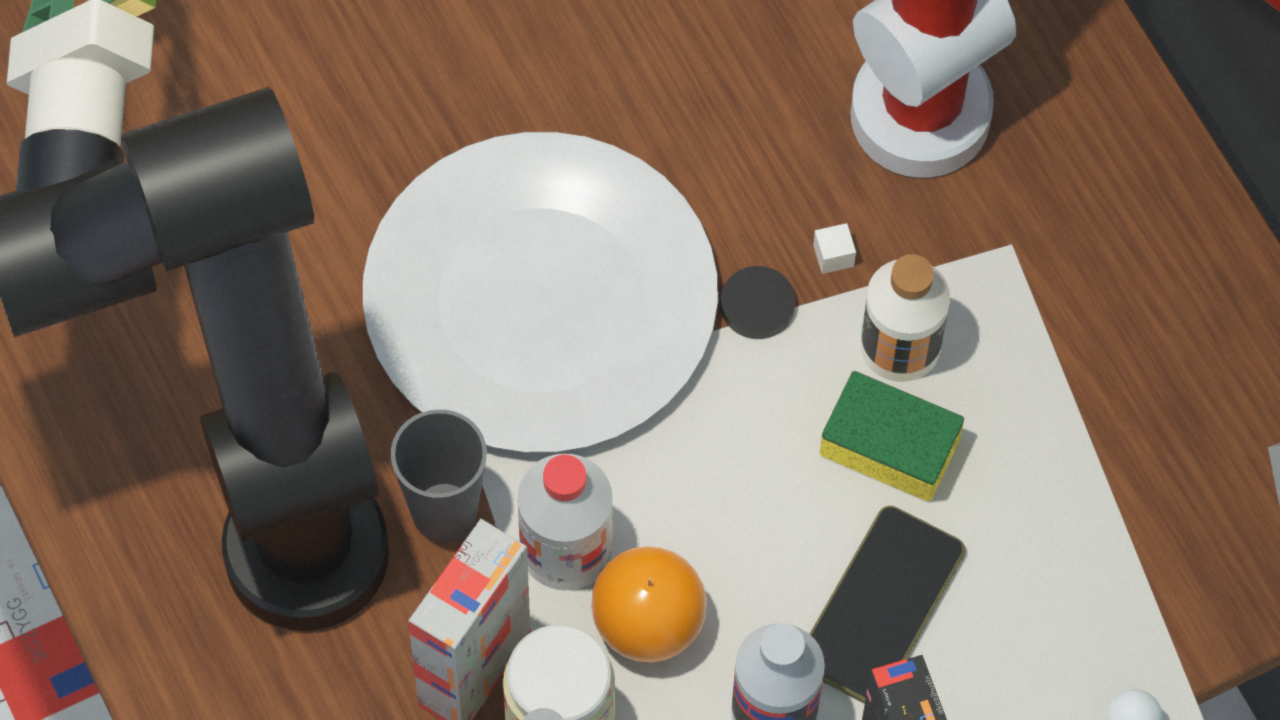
Q: Give me the depth of the bottle @ x=777, y=675. Answer in a sentence.
A: From where the picture was taken, the bottle @ x=777, y=675 is about 2.68 meters away.
Q: Given 5 meters, is the sponge @ x=891, y=435 nearer the camera than that?
A: Yes.
Q: In this image, is the surface at x=632, y=574 over 5.2 meters away from the camera?
A: No.
Q: How far off is the jar @ x=560, y=675 from whoever took this picture? Answer in a sentence.
A: Relative to the camera, the jar @ x=560, y=675 sits at a depth of 2.69 meters.
Q: camera to the phone @ x=884, y=598 distance pls
Answer in a sentence.
A: The estimated depth of the phone @ x=884, y=598 from the camera is 2.82 meters.
Q: How far away does the surface at x=31, y=9 sit from the point where this was shot? Answer in a sentence.
A: The surface at x=31, y=9 has a depth from the camera of 2.66 meters.
